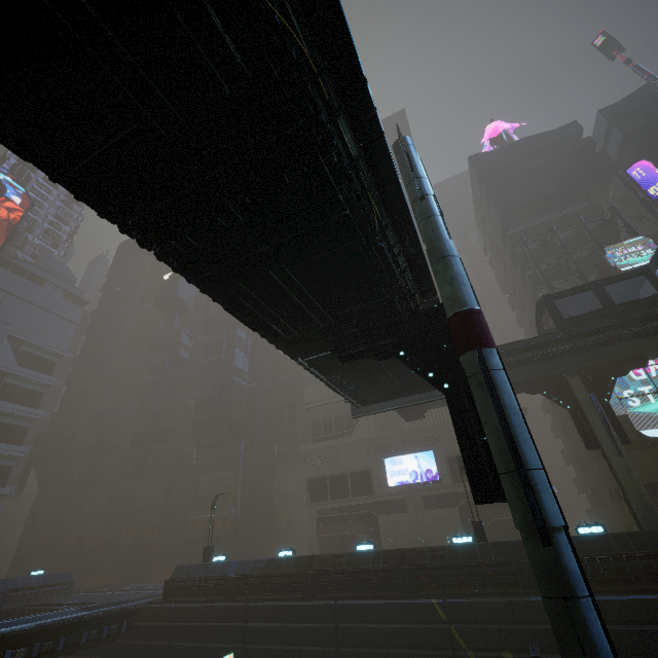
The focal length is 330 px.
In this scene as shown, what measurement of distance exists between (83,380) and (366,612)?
69023 mm

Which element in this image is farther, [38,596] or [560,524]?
[38,596]

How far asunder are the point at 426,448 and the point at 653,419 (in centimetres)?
1785

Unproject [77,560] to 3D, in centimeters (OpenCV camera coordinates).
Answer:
(-3531, 3257, 4622)

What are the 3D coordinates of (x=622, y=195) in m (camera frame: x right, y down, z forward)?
(35.10, -15.92, 39.34)

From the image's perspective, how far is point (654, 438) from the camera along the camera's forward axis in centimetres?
2331

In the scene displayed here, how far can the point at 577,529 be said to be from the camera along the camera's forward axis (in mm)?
16969

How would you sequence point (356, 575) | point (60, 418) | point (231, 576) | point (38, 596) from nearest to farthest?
point (356, 575) → point (231, 576) → point (38, 596) → point (60, 418)

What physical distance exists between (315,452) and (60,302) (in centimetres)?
5887

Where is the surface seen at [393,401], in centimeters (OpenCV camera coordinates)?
(305, 345, 1564)

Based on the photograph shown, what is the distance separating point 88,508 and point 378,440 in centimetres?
4750

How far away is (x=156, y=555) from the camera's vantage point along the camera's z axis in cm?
4153

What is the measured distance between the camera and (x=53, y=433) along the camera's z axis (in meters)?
59.7

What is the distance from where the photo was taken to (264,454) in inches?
1727

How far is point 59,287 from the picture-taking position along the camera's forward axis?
6400 cm

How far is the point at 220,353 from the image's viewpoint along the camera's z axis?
1937 inches

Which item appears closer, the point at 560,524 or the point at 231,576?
the point at 560,524

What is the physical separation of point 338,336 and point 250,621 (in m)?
20.6

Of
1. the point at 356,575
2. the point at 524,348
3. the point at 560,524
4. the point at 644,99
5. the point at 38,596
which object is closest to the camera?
the point at 560,524

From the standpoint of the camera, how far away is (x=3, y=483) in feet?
161

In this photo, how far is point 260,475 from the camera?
4150 cm

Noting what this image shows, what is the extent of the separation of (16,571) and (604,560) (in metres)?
76.7

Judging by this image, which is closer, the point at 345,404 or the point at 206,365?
the point at 345,404
